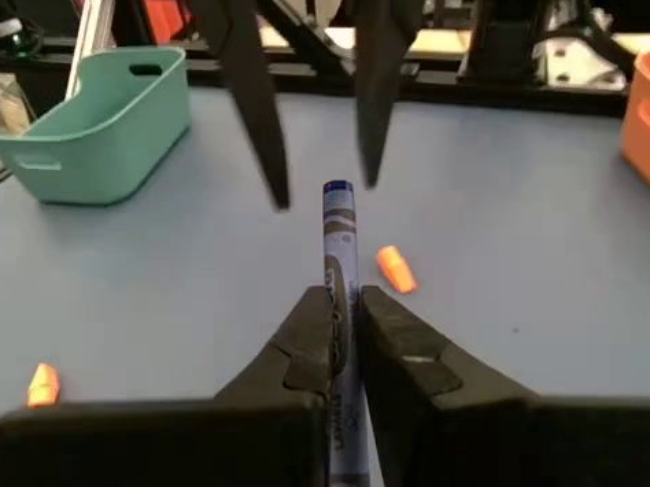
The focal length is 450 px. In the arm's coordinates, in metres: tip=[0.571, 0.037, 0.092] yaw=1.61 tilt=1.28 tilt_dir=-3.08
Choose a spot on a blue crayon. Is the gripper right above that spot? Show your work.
Blue crayon: at (338, 233)
Where the gripper would land: (348, 479)
Gap right in the image ≈ 0.000 m
Gap up in the image ≈ 0.014 m
Image right, in the arm's axes = (cos(yaw), sin(yaw)) = (cos(1.61), sin(1.61)) = (-0.039, 0.999)
Image up, in the arm's axes = (-sin(yaw), cos(yaw)) = (-0.999, -0.039)
Move = gap right * image right + gap up * image up = 0.000 * (-0.039, 0.999) + 0.014 * (-0.999, -0.039) = (-0.014, -0.001) m
Goal = tip + move = (0.571, 0.037) + (-0.014, -0.001) = (0.557, 0.036) m
Distance to move = sqrt((-0.014)^2 + (-0.001)^2) = 0.014 m
Lined up (within 0.02 m)? 0.014 < 0.02, so yes
